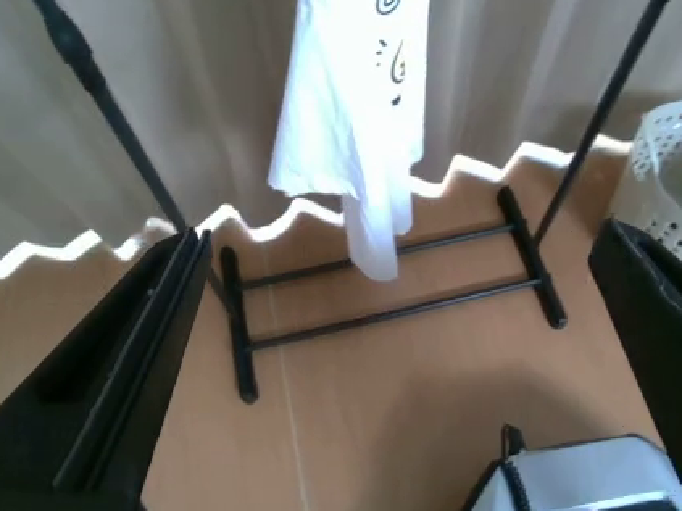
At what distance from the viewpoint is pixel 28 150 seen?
3.600 ft

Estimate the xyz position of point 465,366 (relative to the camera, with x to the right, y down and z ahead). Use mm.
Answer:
(301, 269, 1249)

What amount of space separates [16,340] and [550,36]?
1.476 metres

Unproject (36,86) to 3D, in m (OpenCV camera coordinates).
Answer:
(-0.550, -0.306, 0.971)

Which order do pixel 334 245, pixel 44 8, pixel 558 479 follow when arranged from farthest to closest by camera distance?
pixel 334 245
pixel 558 479
pixel 44 8

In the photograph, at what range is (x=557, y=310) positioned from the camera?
1.283m

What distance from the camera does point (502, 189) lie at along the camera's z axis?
4.829 ft

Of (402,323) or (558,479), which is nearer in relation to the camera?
(558,479)

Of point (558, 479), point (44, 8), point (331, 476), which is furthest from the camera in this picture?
point (331, 476)

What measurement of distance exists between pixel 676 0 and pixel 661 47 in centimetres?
13.4

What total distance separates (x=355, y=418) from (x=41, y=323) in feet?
2.819

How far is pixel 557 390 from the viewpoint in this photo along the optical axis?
3.930 ft

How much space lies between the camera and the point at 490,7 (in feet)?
3.367

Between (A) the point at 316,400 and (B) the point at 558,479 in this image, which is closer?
(B) the point at 558,479

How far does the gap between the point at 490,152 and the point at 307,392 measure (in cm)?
81.1

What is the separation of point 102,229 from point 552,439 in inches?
47.98

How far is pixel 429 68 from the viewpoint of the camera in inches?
43.82

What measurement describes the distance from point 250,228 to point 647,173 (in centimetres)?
98.0

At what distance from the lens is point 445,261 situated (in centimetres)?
139.9

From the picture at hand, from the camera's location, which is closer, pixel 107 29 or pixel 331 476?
pixel 107 29

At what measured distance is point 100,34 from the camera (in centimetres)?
90.5

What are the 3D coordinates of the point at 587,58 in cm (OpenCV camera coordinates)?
(57.2, -45.6, 119.4)

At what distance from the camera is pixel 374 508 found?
1.098 metres
